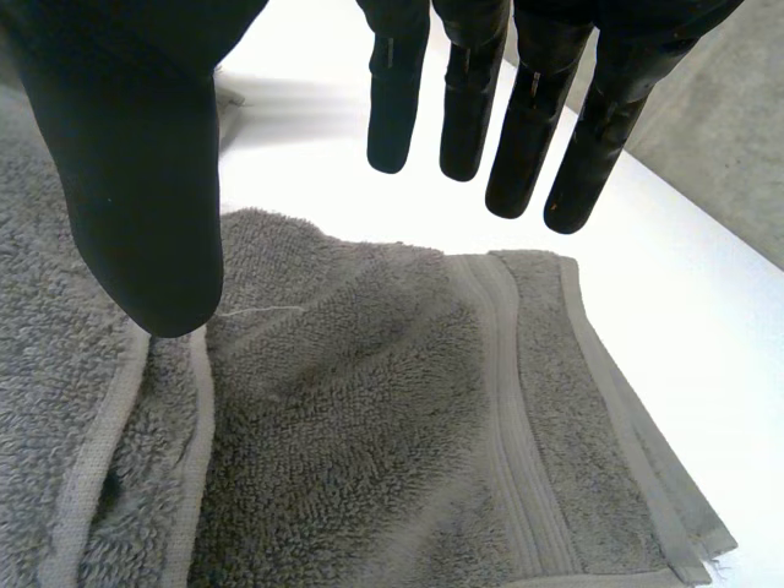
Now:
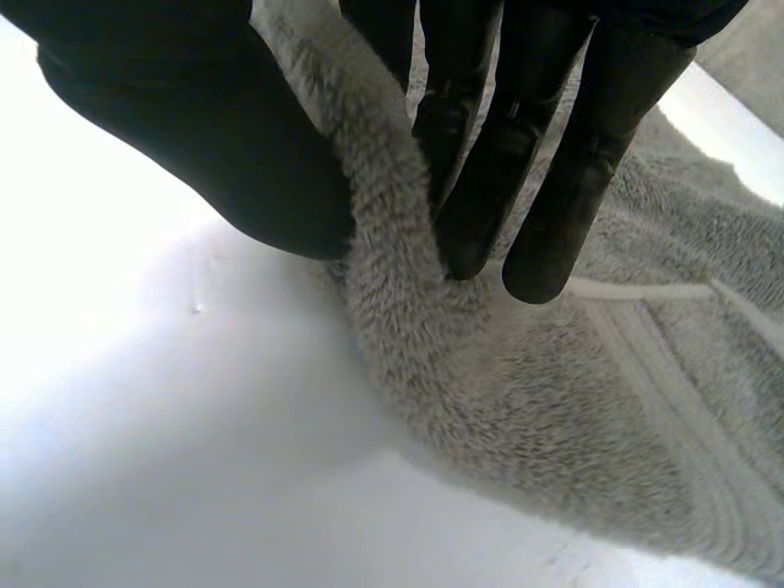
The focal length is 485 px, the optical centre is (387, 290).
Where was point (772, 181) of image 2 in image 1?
[697, 252]
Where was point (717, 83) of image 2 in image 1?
[645, 167]
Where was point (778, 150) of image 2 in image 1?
[700, 221]
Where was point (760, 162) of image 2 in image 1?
[686, 235]
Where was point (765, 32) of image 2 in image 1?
[674, 129]
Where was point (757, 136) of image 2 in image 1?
[682, 211]
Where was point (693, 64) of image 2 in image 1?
[625, 152]
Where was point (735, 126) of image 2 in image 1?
[664, 206]
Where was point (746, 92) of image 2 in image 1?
[669, 174]
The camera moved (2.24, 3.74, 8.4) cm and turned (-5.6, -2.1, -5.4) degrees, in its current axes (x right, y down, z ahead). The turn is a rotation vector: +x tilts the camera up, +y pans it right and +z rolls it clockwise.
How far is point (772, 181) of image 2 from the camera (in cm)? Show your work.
Same point in image 1: (697, 252)
Lens distortion: small
Without the rotation = (697, 252) rotated by (5.6, 2.1, 5.4) degrees = (730, 234)
Disparity in y = 234 − 181 = 53 px
Pixels from centre = 234 − 290 = -56 px
Depth = (focal length × move down − pixels from centre × move ahead) / disparity = (485 × 3.74 − (-56) × 8.4) / 53 = (1813.9 − (-470.4)) / 53 = 2284.3 / 53 = 43.1 cm
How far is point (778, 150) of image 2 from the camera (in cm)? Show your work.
Same point in image 1: (700, 221)
Lens distortion: small
Without the rotation = (700, 221) rotated by (5.6, 2.1, 5.4) degrees = (739, 202)
Disparity in y = 202 − 150 = 52 px
Pixels from centre = 202 − 290 = -88 px
Depth = (focal length × move down − pixels from centre × move ahead) / disparity = (485 × 3.74 − (-88) × 8.4) / 52 = (1813.9 − (-739.2)) / 52 = 2553.1 / 52 = 49.1 cm
